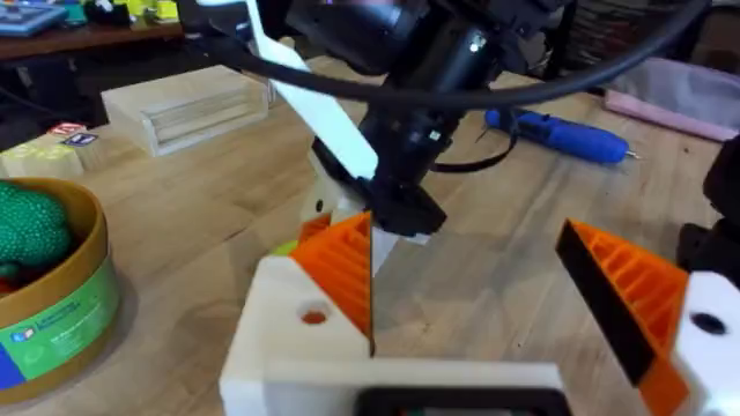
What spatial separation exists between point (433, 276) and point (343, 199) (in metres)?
0.171

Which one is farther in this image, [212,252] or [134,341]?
[212,252]

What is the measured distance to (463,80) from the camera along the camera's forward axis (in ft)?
0.844

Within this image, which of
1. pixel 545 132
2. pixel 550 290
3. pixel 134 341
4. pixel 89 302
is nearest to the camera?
pixel 89 302

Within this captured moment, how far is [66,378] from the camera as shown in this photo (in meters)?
0.292

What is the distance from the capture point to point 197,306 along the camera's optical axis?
1.180 feet

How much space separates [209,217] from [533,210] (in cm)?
38.1

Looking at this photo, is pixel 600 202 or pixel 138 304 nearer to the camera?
pixel 138 304

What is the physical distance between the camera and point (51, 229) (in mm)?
301

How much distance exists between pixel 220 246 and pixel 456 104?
33.6 centimetres

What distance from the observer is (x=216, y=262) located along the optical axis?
15.90 inches

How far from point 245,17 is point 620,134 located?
2.411 ft

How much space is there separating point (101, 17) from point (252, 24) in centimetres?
152.9

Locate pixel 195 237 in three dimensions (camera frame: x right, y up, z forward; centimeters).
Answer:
(-17.5, -2.6, 43.1)

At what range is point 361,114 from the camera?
2.327 feet

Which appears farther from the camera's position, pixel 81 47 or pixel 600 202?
pixel 81 47

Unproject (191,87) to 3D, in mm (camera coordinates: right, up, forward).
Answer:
(-252, 180, 605)

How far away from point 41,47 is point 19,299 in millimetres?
1341

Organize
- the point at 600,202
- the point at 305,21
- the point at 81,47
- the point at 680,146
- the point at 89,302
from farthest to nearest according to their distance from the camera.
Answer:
the point at 81,47 → the point at 680,146 → the point at 600,202 → the point at 89,302 → the point at 305,21

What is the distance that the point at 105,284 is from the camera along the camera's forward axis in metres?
0.292

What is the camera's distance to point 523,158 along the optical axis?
0.629m

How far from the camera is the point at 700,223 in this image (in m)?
0.522

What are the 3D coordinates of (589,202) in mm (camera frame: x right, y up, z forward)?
(287, 12, 544)
